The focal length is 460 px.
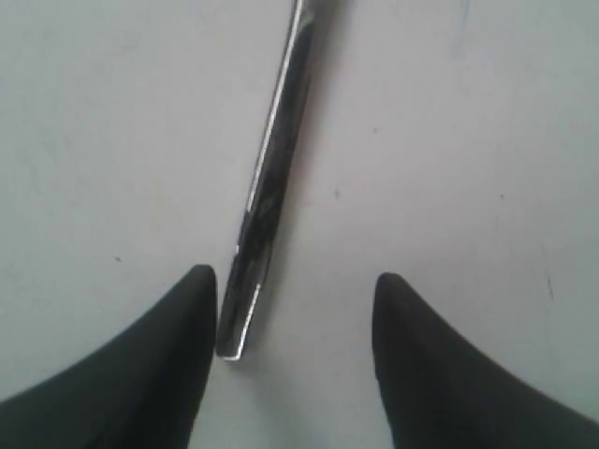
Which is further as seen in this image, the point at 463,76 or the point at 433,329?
the point at 463,76

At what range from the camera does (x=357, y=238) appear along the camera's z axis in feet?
0.487

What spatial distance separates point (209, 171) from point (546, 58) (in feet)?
0.346

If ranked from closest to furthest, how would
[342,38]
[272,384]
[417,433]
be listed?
1. [417,433]
2. [342,38]
3. [272,384]

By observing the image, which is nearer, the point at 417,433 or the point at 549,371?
the point at 417,433

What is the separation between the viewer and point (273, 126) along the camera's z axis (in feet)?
0.439

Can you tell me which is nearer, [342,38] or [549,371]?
[342,38]

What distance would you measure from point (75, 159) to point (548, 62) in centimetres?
14.2

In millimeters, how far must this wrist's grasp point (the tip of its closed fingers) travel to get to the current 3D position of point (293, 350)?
41

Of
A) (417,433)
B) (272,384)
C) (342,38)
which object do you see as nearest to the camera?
(417,433)

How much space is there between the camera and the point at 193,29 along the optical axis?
0.432ft

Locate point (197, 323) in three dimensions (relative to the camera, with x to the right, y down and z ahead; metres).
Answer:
(-0.025, 0.029, 0.114)

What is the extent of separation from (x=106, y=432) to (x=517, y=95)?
13.5 cm

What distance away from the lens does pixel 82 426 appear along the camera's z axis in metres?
0.061

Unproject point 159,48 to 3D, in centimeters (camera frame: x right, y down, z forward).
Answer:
(-3.9, -4.4, 13.2)

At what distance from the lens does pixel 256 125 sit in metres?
0.139

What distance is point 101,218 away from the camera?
0.463 feet

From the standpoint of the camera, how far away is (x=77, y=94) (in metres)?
0.133

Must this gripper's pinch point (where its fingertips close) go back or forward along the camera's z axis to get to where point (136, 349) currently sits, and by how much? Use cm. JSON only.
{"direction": "back", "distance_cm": 3.5}

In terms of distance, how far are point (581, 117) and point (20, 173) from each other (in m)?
0.169

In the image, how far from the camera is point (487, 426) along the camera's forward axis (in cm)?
7.1

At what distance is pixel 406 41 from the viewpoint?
134mm

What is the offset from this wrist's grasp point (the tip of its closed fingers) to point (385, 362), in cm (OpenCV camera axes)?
(2.4, 1.1, 0.7)

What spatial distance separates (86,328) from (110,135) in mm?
63

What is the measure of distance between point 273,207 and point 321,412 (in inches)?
3.07

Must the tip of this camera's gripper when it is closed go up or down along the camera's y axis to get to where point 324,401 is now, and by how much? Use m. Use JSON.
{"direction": "down", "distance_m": 0.037}

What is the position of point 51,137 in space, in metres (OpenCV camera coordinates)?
(-0.072, -0.019, 0.135)
